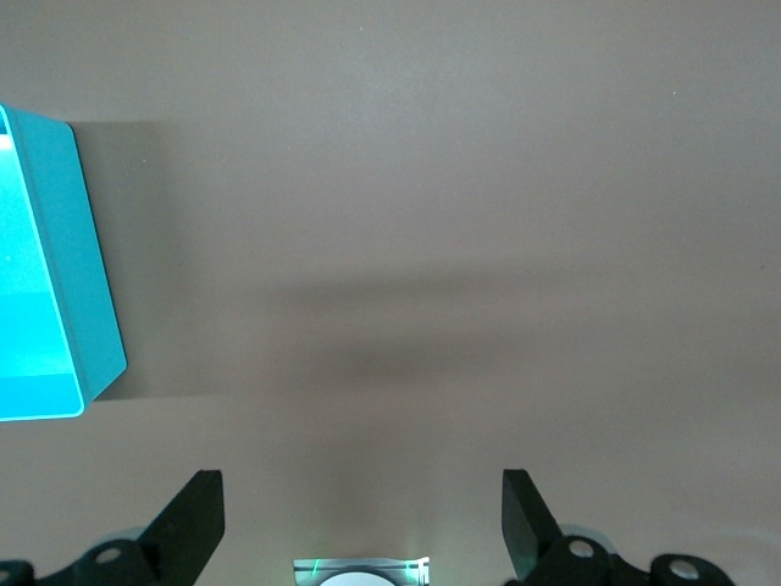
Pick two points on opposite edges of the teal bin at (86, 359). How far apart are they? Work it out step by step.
Actual span ≈ 31.7 cm
Edge pixels: (63, 123), (63, 416)
Span in pixels = 416 - 123 = 293 px
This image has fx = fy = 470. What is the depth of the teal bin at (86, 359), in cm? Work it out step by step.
Depth = focal length · actual span / span in pixels = 470 · 31.7 / 293 = 50.8 cm
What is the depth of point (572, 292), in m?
0.568
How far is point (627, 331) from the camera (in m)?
0.581
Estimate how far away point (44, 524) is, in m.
0.671
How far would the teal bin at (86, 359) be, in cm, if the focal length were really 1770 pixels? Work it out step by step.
Depth = focal length · actual span / span in pixels = 1770 · 31.7 / 293 = 191.5 cm
